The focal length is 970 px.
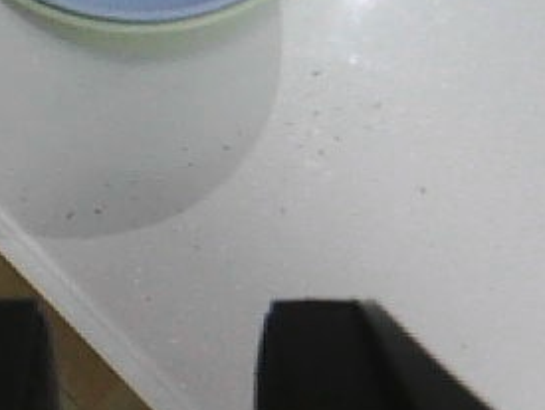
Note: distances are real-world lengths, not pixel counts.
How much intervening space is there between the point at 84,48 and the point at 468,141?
0.136 m

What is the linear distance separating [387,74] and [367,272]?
72mm

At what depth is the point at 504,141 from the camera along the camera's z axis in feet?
1.132

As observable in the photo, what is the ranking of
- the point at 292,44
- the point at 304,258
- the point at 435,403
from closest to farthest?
the point at 435,403
the point at 304,258
the point at 292,44

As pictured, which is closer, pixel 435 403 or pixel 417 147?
pixel 435 403

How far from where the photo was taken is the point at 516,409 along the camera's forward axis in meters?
0.318

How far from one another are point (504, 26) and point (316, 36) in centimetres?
6.7

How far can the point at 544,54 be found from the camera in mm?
358

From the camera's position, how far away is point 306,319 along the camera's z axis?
10.5 centimetres

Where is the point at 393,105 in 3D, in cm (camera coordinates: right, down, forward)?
(4.1, -3.4, 34.4)

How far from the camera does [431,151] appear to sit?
34.1 centimetres

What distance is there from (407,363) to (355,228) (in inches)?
9.17

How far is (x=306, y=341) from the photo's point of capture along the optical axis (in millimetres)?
102

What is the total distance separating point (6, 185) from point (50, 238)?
2.4 cm

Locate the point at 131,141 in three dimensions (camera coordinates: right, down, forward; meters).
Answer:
(-0.047, -0.021, 0.328)

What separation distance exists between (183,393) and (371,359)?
214mm

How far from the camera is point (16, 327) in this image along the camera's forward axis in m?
0.099

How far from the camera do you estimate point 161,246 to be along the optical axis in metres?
0.318

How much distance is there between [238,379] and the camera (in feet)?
1.014

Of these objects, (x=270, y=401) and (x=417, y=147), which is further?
(x=417, y=147)

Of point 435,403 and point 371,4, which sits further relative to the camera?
point 371,4

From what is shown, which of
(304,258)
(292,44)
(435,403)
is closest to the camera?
(435,403)

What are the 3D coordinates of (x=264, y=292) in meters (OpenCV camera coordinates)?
(-0.003, 0.028, 0.318)
